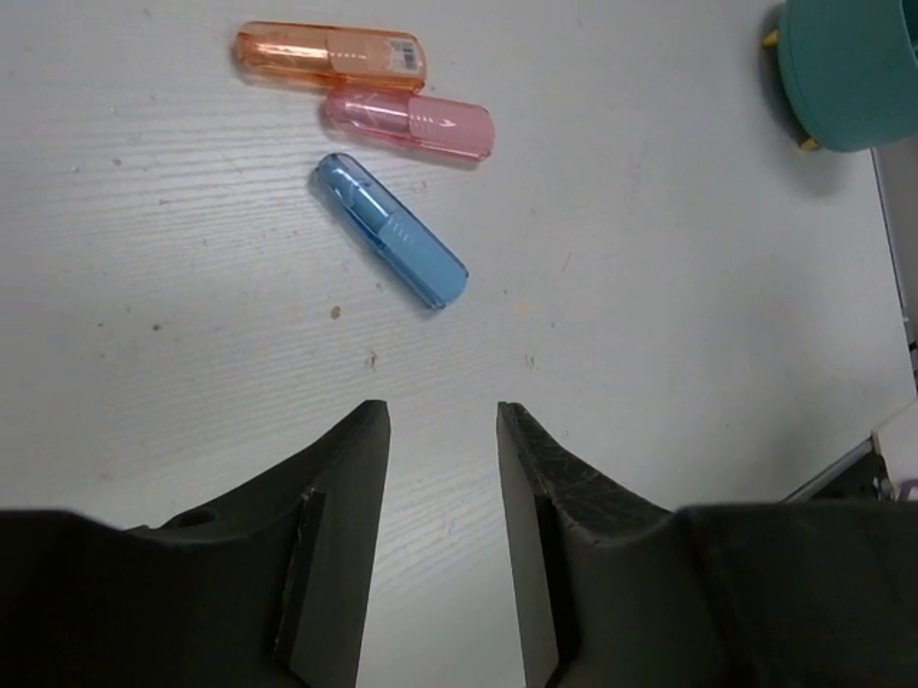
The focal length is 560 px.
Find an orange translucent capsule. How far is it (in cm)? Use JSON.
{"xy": [304, 53], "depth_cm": 23.6}
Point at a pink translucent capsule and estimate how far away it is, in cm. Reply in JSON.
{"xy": [438, 125], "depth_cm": 26.6}
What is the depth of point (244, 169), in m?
0.23
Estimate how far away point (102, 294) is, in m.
0.20
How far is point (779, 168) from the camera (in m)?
0.45
